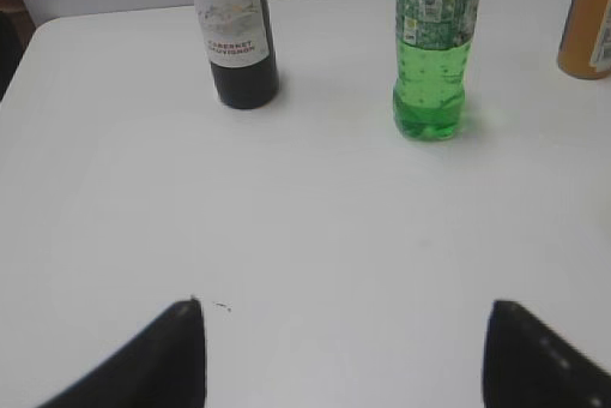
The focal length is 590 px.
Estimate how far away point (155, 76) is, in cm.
56.0
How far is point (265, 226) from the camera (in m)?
0.427
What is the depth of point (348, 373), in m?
0.347
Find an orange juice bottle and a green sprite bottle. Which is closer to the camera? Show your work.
Orange juice bottle: pixel (604, 1), depth ≈ 47.3 cm
Green sprite bottle: pixel (435, 37), depth ≈ 40.6 cm
Depths: 40.6 < 47.3
Closer: green sprite bottle
